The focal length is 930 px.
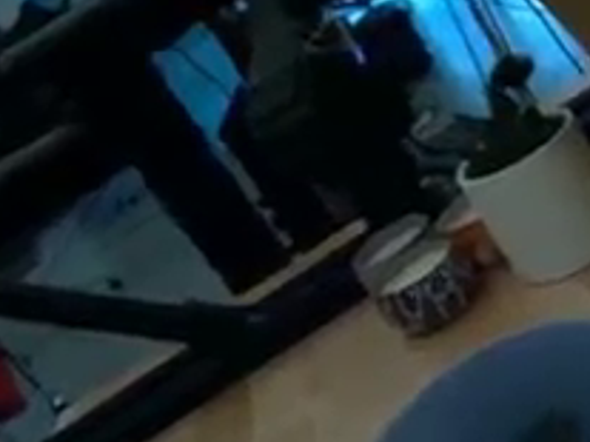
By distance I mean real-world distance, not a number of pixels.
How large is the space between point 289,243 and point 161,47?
241 mm

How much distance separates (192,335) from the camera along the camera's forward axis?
0.698 m

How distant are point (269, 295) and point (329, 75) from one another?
7.14 inches

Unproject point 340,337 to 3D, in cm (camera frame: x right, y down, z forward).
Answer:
(3.2, 8.0, 64.3)

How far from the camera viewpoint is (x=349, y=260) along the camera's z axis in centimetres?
68.7

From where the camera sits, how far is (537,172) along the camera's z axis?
1.598 feet

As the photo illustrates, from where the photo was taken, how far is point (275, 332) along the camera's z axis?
0.684 m

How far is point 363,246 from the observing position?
638mm

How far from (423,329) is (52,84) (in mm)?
555

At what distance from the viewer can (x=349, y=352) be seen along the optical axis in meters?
0.615

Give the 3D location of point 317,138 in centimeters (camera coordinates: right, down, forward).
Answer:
(1.7, -5.4, 63.1)

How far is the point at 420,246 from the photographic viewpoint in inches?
22.76

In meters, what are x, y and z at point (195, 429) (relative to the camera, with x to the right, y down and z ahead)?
(-0.066, 0.144, 0.665)

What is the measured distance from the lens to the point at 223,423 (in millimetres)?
646

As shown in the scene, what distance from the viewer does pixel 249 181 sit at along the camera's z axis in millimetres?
1039
